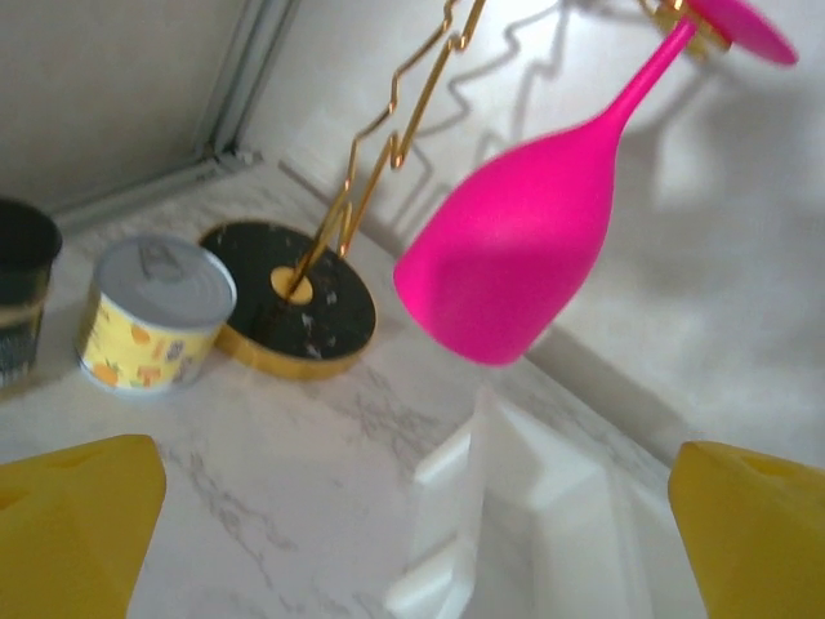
The real-world length of the container at (161, 295) comes to approximately 95 mm.
Measured from the camera, the container at (161, 295) is 275 mm away.
